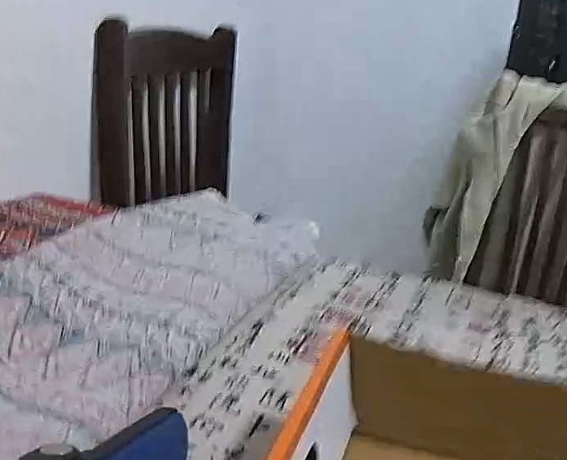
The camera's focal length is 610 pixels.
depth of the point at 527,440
Its depth is about 33.7 cm.

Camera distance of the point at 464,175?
It's 133.1 cm away.

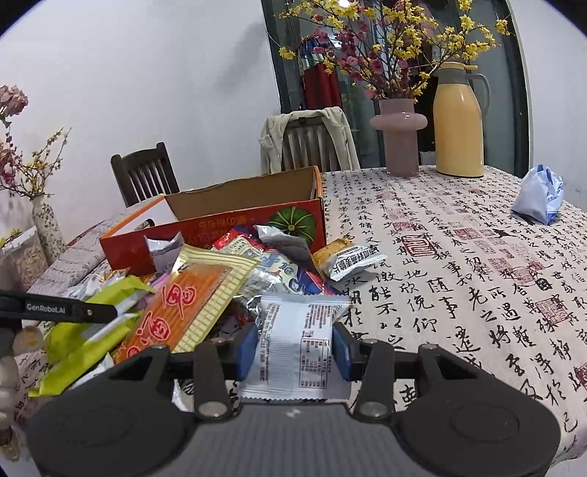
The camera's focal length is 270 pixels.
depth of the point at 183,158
Its depth is about 150.0 cm.

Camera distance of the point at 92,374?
It's 17.6 cm away.

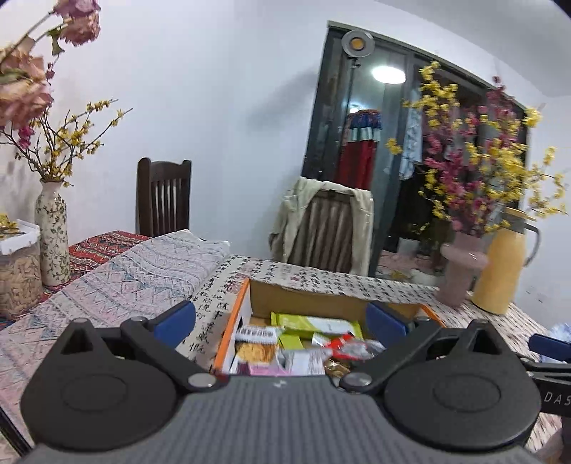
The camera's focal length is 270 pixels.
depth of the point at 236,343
Its depth is about 31.3 cm.

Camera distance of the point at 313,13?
It's 166.0 cm away.

